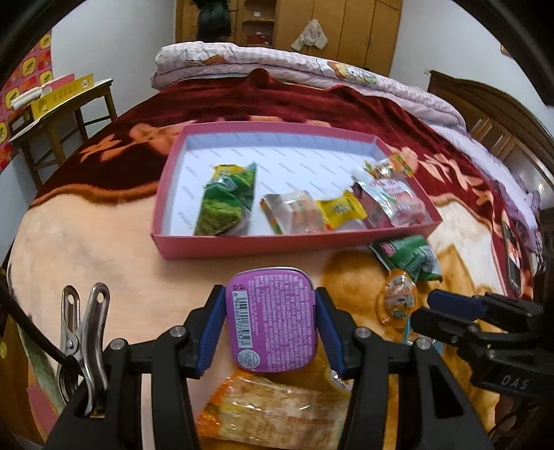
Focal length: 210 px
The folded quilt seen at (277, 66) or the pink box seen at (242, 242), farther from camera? The folded quilt.
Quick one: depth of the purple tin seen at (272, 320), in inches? 4.0 inches.
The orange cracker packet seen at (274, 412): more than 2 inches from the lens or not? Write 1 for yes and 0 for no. 1
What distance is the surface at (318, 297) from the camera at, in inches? 4.2 inches.
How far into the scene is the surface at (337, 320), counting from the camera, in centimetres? 8.5 centimetres.
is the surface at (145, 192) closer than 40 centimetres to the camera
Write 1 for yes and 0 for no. 1
